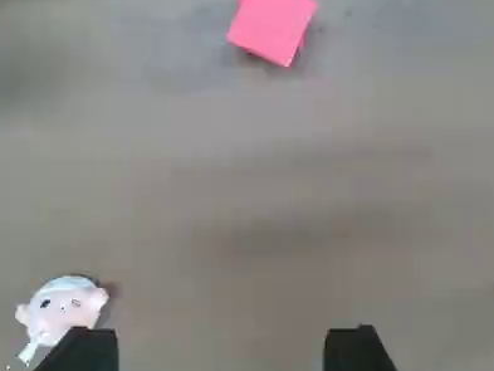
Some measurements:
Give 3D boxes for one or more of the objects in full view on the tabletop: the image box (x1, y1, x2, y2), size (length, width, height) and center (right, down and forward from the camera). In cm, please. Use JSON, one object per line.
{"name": "small white doll", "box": [15, 275, 108, 366], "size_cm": [9.5, 6.3, 8.4], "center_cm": [-21.3, 13.9, 57.0]}

